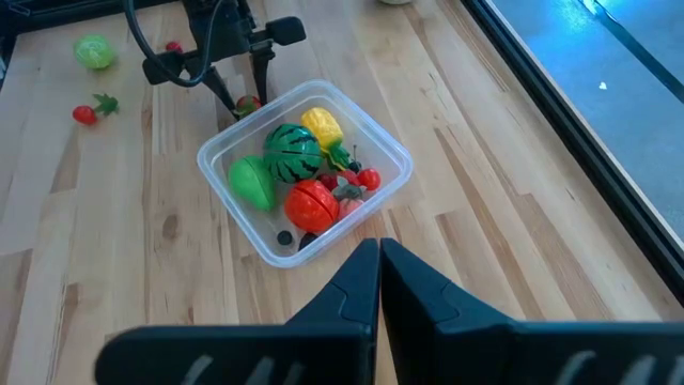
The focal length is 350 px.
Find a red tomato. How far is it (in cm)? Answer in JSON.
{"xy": [369, 175], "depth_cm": 39.0}
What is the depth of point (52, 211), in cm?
40.8
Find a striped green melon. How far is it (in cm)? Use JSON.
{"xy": [293, 158], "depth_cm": 36.4}
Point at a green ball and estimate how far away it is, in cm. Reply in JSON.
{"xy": [93, 51], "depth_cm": 49.0}
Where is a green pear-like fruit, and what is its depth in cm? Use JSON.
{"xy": [250, 180], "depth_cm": 37.1}
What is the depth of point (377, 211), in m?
0.391
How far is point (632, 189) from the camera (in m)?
0.369
